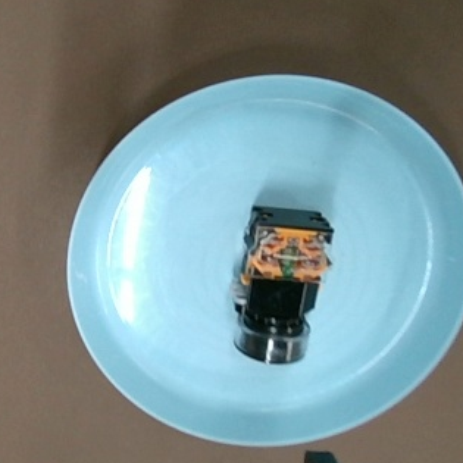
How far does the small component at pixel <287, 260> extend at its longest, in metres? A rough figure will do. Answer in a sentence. The estimate for the length of the small component at pixel <287, 260> is 0.07 metres.
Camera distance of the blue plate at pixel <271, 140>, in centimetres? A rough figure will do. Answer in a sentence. The range from the camera to the blue plate at pixel <271, 140> is 25 centimetres.
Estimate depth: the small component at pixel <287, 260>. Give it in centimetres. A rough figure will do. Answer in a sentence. From where the picture was taken, the small component at pixel <287, 260> is about 24 centimetres away.
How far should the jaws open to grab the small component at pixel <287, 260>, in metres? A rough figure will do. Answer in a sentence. The real width of the small component at pixel <287, 260> is roughly 0.03 metres.
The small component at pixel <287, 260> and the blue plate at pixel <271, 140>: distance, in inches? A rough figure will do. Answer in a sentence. The straight-line distance between the small component at pixel <287, 260> and the blue plate at pixel <271, 140> is 2 inches.
